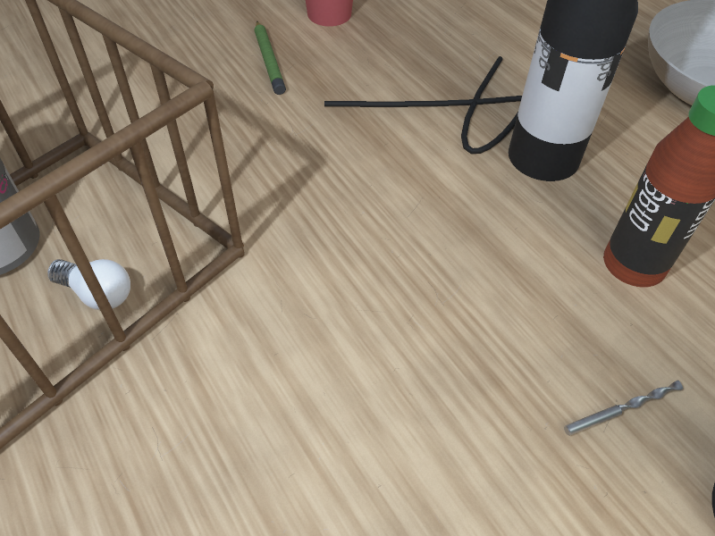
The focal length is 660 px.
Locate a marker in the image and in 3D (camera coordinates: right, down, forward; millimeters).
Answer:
[269,59], at (-82, -195, 614)

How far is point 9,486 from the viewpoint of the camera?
376 millimetres

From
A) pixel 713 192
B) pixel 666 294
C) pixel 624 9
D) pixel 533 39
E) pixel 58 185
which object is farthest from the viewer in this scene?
pixel 533 39

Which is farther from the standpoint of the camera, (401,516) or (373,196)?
(373,196)

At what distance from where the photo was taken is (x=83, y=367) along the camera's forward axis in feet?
1.35

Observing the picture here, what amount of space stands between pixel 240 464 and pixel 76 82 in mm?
409

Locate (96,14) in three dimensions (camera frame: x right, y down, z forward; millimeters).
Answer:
(-160, -155, 402)

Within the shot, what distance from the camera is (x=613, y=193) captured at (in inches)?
20.80

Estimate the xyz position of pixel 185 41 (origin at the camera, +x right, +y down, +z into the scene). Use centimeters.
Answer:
(-17.0, -22.4, 64.9)

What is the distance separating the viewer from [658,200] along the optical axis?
16.21 inches

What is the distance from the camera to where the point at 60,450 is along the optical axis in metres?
0.39

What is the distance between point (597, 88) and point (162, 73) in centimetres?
29.7

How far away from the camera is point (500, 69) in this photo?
0.63 metres

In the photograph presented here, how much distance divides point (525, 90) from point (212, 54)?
0.31m

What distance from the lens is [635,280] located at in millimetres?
466

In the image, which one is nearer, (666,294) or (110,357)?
(110,357)

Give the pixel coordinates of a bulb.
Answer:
(105, 274)

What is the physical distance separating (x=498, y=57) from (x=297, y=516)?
18.30 inches

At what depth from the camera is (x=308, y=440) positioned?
0.40m
